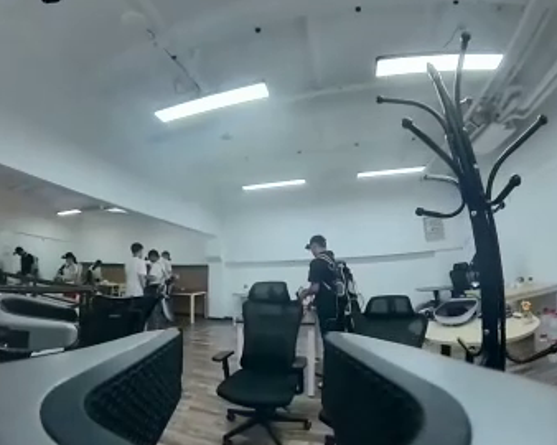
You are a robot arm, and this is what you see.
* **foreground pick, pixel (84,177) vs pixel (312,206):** Pixel (84,177).
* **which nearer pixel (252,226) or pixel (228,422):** Pixel (228,422).
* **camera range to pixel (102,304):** 1.51 m.
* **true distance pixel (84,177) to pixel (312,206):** 4.32 m.
